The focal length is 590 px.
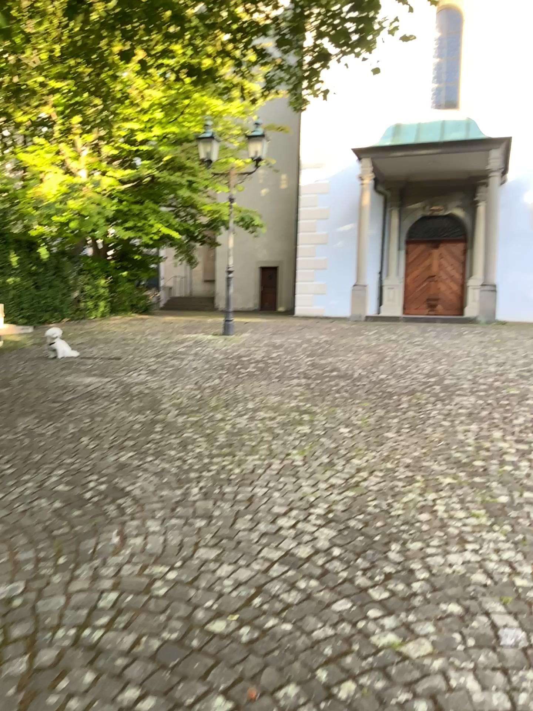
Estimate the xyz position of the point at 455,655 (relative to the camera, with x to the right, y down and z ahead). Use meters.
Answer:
(0.58, 0.94, 1.80)

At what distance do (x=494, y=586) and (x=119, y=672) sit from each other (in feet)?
4.40

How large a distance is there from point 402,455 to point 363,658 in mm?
1964

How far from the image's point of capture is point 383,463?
352cm

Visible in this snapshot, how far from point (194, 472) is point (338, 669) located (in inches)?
70.7

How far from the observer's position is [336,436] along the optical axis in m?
4.09

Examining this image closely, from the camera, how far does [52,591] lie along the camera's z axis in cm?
221

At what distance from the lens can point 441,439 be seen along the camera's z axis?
13.1 ft

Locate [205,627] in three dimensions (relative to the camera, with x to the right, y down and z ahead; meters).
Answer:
(-0.20, 0.94, 1.97)

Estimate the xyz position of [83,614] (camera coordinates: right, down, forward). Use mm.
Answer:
(-642, 937, 2076)

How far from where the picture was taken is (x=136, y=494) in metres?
3.10

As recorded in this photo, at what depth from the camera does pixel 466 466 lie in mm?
3418

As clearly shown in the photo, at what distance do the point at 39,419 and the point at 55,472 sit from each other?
1437 mm

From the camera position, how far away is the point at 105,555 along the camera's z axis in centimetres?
246

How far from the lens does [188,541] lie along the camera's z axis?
2557 millimetres

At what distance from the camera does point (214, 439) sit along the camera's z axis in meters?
4.07
